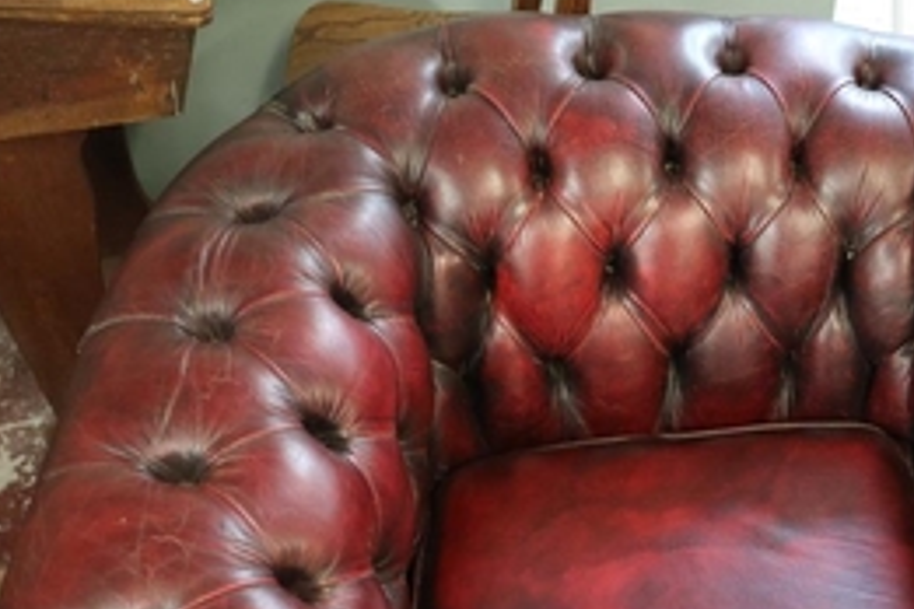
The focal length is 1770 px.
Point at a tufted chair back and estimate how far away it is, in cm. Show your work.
Location: (649, 218)
Edges: (243, 134), (908, 239)
Span in the image = sqrt((908 - 243)**2 + (239 - 134)**2) = 673 px
Real span ~ 66.2 cm
Distance = focal length * real span / span in the image = 1770 * 66.2 / 673 = 174.1 cm
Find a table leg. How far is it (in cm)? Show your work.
Location: (40, 232)
Edges: (19, 141), (61, 404)
Span in the image = sqrt((61 - 19)**2 + (404 - 141)**2) = 266 px
Real span ~ 30.8 cm
Distance = focal length * real span / span in the image = 1770 * 30.8 / 266 = 204.9 cm
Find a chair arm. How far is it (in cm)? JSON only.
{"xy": [208, 582], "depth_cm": 143.3}
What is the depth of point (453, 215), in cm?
171.4
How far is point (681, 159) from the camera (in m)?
1.737
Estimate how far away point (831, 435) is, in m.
1.825
